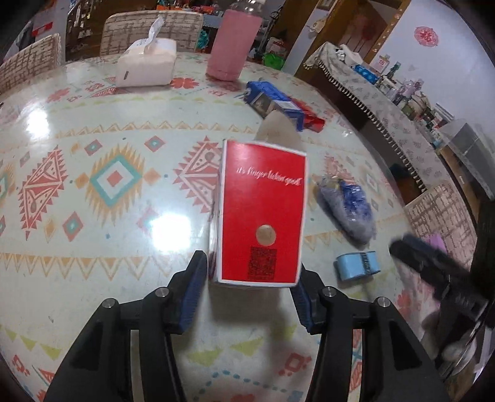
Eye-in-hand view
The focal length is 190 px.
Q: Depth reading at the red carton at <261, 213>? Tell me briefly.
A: Roughly 81 mm from the viewpoint.
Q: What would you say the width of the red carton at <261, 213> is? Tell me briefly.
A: Around 40 mm across.
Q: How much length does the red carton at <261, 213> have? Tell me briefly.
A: Roughly 66 mm at its longest.
